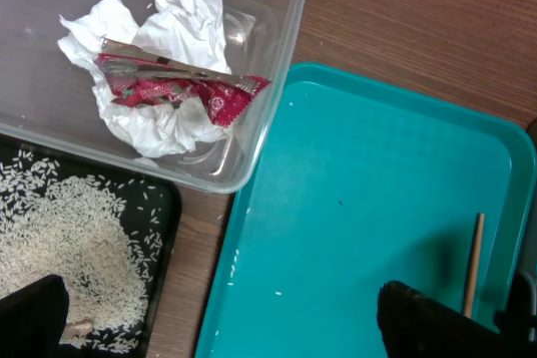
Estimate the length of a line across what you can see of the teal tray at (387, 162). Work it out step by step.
True size: about 30.2 cm
Edges: (234, 205), (511, 276)
Apparent size = sqrt((511 - 234)^2 + (276 - 205)^2) = 286 px
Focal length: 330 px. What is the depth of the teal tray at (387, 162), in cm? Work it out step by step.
Depth = focal length * true size / apparent size = 330 * 30.2 / 286 = 34.8 cm
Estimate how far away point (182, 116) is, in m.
0.277
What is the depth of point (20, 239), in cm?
29.6
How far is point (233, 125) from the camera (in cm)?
30.6
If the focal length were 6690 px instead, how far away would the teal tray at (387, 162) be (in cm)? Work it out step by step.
Depth = focal length * true size / apparent size = 6690 * 30.2 / 286 = 706.4 cm
